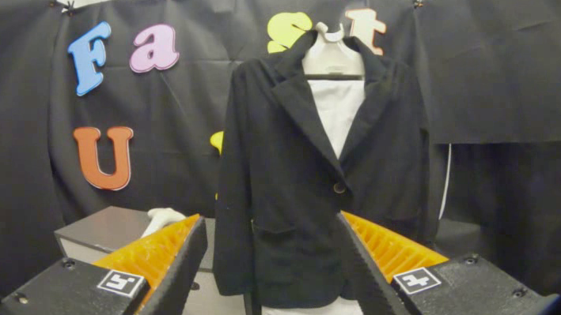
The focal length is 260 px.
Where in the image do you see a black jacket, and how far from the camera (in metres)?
(312, 178), 0.426 metres

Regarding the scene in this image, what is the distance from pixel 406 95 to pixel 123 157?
3.089ft

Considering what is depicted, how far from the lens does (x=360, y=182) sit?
43.5cm

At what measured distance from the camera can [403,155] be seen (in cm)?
44.1

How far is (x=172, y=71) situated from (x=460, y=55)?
3.488 ft

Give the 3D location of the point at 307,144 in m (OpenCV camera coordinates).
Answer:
(0.045, -0.025, 0.427)

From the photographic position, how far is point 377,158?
439 millimetres

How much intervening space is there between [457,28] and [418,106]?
59.3cm

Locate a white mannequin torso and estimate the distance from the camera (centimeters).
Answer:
[334, 59], 45.7 centimeters

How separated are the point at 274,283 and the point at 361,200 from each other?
23.9 cm

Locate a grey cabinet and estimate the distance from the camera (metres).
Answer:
[107,231], 0.531 metres

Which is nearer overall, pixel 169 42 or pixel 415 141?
pixel 415 141

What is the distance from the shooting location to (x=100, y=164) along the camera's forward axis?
2.721ft

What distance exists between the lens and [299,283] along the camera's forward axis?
421 millimetres

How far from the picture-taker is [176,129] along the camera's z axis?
2.756 feet

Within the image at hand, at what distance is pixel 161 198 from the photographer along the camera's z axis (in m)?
0.88

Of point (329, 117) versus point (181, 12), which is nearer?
point (329, 117)

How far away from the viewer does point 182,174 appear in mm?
877

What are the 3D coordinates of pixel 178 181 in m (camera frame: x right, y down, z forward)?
(-0.369, 0.113, 0.880)

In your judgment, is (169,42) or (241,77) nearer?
(241,77)
